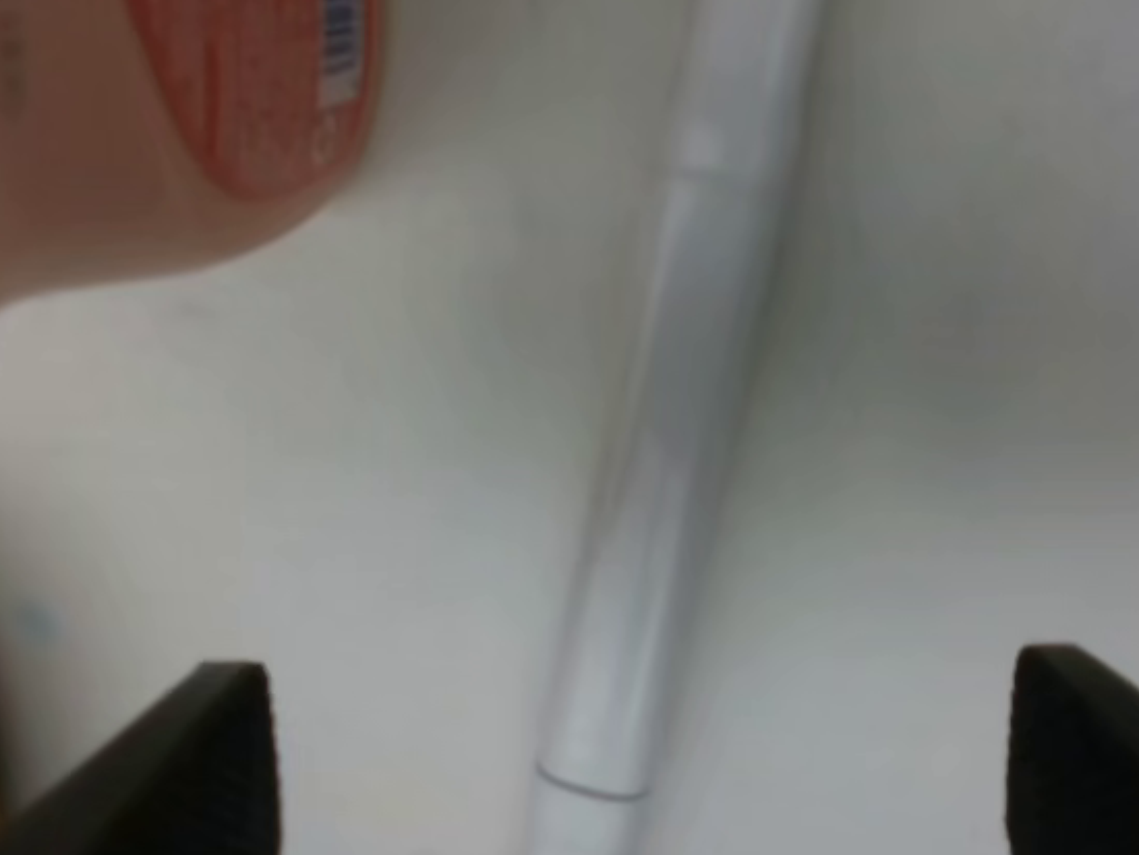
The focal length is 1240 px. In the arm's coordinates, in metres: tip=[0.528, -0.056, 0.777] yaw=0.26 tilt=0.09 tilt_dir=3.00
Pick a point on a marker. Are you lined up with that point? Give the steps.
Marker: pixel (694, 375)
Where the gripper would land: (666, 491)
Gap right in the image ≈ 0.004 m
Gap up in the image ≈ 0.016 m
Image right, in the arm's axes = (cos(yaw), sin(yaw)) = (cos(0.26), sin(0.26)) = (0.966, 0.257)
Image up, in the arm's axes = (-sin(yaw), cos(yaw)) = (-0.257, 0.966)
Move = gap right × image right + gap up × image up = 0.004 × (0.966, 0.257) + 0.016 × (-0.257, 0.966) = (0.000, 0.016) m
New position = tip + move = (0.528, -0.056) + (0.000, 0.016) = (0.528, -0.040) m
Length of the move = √(0.000² + 0.016²) = 0.016 m
Lined up (within 0.02 m)? 0.016 < 0.02, so yes
